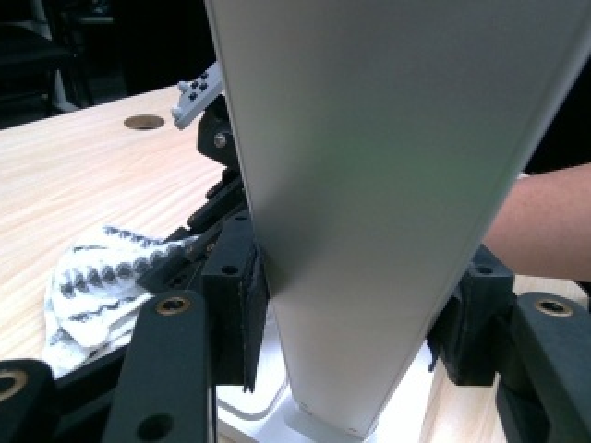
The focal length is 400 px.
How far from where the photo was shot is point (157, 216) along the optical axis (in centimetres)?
36.0

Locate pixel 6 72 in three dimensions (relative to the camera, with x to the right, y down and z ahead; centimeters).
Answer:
(-85.8, -44.2, 119.6)

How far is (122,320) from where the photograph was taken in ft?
0.791

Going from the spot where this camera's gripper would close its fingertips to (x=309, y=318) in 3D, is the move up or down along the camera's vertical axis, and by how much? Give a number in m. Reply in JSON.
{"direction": "down", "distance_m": 0.018}

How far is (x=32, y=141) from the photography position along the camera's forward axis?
17.45 inches

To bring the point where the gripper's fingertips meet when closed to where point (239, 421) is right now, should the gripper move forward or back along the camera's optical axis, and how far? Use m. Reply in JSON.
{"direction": "forward", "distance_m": 0.090}

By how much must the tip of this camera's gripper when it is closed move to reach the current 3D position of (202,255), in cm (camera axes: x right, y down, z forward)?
(-6.8, 1.4, 12.5)

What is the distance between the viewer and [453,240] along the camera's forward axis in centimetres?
6.1

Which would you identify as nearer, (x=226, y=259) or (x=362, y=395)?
(x=226, y=259)

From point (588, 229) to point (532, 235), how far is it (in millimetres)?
28

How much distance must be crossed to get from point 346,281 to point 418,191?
0.030 meters

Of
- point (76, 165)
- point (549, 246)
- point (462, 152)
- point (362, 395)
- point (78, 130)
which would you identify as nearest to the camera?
point (462, 152)

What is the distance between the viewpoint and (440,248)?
0.208 ft

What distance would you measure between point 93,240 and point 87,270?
1.62 inches

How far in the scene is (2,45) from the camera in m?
1.289

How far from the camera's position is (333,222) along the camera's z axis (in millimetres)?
70

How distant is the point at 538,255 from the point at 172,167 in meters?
0.350

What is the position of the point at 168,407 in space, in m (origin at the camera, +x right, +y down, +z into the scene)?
(-0.016, 0.024, 0.052)

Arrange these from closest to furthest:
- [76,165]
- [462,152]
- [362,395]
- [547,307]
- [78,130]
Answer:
1. [462,152]
2. [547,307]
3. [362,395]
4. [76,165]
5. [78,130]

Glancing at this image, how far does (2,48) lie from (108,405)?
1591 mm

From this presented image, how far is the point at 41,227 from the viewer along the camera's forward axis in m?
0.330

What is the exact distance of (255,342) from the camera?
0.088 m

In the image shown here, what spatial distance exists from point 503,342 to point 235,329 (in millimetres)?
52

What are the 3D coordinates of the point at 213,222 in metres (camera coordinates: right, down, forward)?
(-0.053, 0.001, 0.263)

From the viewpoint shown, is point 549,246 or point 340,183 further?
point 549,246

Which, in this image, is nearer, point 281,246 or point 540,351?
point 540,351

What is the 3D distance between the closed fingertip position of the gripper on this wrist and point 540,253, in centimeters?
17.5
